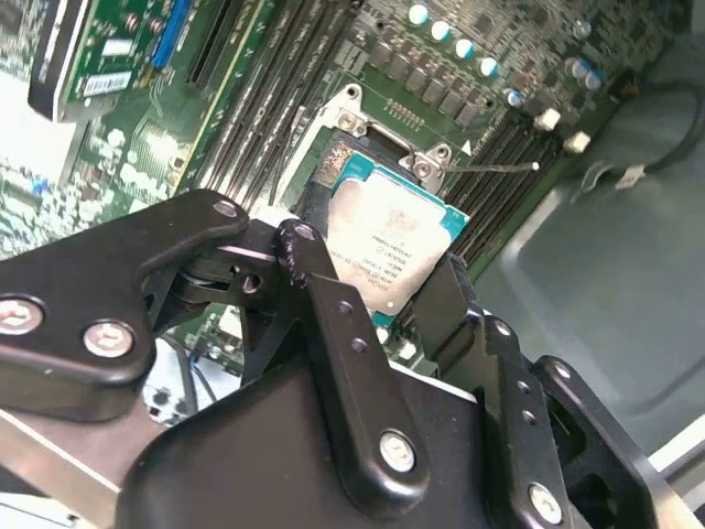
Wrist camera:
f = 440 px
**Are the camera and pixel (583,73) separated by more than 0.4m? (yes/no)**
no

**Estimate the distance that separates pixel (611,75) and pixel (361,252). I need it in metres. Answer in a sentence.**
The segment joining pixel (611,75) and pixel (361,252) has a length of 0.172m.

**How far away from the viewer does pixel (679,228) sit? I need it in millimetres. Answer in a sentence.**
The z-distance from the camera to pixel (679,228) is 159mm.

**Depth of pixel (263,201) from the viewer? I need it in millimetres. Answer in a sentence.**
In this image, the depth of pixel (263,201) is roughly 241mm.

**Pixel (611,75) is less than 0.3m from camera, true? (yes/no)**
yes

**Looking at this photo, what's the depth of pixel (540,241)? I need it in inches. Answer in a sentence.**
From the viewpoint of this photo, pixel (540,241) is 9.3in away.

